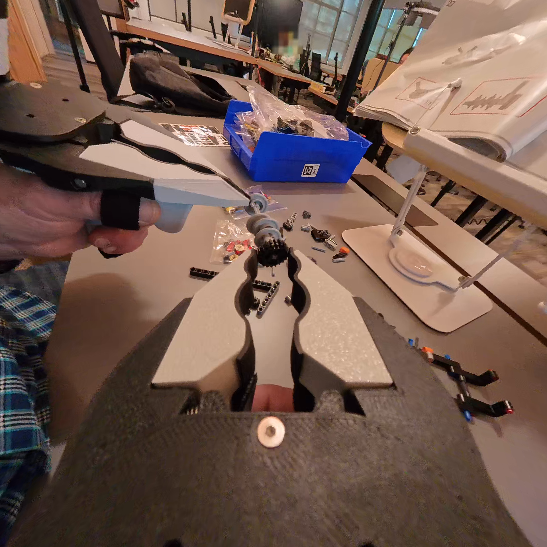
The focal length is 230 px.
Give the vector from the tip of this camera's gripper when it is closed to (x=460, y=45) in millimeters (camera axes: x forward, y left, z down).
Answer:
(166, -259, -301)

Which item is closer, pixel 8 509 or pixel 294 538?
pixel 294 538

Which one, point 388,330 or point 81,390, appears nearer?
point 388,330

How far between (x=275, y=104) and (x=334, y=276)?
0.396 m

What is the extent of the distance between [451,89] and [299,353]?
42.9 centimetres

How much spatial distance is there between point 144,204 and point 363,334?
15.9 cm

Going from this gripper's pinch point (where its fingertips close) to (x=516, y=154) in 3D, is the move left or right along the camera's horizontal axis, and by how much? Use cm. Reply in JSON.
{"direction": "right", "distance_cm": 25.6}

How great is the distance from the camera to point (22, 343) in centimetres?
16.8

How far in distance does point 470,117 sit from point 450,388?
12.20 inches

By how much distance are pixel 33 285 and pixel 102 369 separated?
20.5 centimetres

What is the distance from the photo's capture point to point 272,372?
223 mm

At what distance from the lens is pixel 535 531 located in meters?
0.178

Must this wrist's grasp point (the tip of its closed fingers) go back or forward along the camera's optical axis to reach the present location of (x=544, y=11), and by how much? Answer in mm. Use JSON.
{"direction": "forward", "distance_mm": 120}

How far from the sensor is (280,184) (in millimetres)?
518

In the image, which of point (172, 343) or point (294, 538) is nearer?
point (294, 538)

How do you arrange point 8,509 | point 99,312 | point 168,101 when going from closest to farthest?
point 8,509 → point 99,312 → point 168,101

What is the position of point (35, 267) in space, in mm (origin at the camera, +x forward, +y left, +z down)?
(323, 335, -8)

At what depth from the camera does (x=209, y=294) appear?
9.4 centimetres

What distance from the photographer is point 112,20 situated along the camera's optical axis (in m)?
2.648

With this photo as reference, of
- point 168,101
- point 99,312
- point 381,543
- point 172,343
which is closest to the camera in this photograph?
point 381,543

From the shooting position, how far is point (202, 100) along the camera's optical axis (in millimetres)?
733

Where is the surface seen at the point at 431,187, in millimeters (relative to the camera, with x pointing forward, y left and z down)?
(3180, -2193, -1186)

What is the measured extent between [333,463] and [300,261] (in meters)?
0.085

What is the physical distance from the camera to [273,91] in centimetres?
466.8

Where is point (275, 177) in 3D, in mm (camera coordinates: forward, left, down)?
(509, -3, -213)

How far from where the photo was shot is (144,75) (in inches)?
25.89

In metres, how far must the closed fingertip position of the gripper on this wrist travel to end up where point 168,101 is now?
0.799
